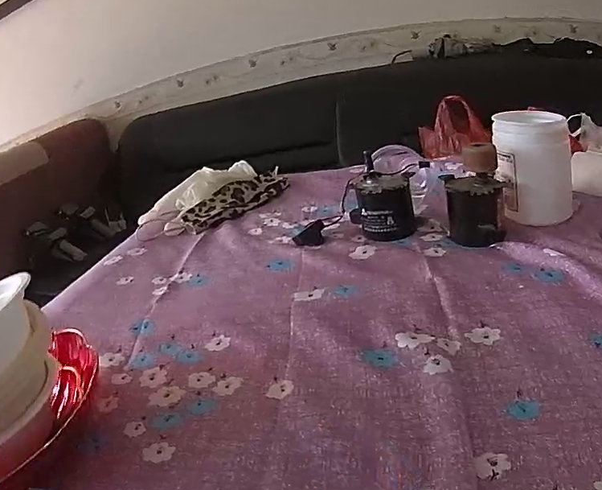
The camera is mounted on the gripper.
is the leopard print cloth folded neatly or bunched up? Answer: bunched up
How far away does the white tub @ x=530, y=167 sit from the point where this was shot? Answer: 18.0 in
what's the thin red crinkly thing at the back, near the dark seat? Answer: a red plastic bag
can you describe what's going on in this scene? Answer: a table is covered with a purple cloth printed with white and blue flowers, and there's a dark padded seat behind it. two black cylindrical things, a white plastic container and a leopard print cloth sit toward the far side. some stacked white bowls and a shiny red dish are at the left edge.
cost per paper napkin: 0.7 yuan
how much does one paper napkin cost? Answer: 0.7 yuan
